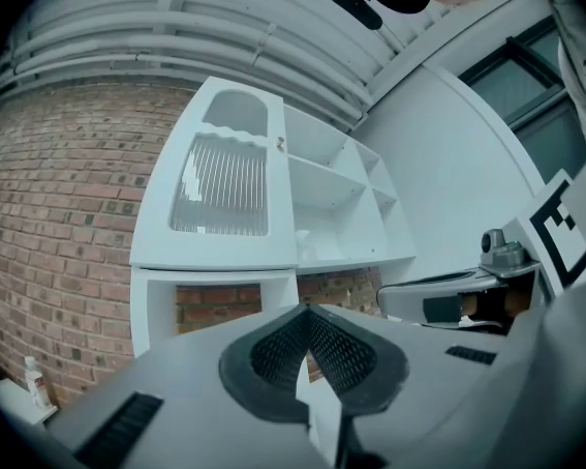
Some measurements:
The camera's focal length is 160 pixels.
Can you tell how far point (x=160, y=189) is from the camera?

Maybe 0.228 meters.

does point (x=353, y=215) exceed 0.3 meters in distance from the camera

yes

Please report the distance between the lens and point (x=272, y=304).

Approximately 0.394 meters.

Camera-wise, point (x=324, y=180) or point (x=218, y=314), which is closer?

Point (x=218, y=314) sits closer.

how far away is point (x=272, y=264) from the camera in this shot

The camera is 0.286 meters from point (x=272, y=264).

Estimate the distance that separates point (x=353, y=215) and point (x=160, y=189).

Around 0.659 meters, point to point.

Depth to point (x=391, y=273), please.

Maybe 0.778 meters.

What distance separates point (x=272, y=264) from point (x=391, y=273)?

Close to 0.789 meters.

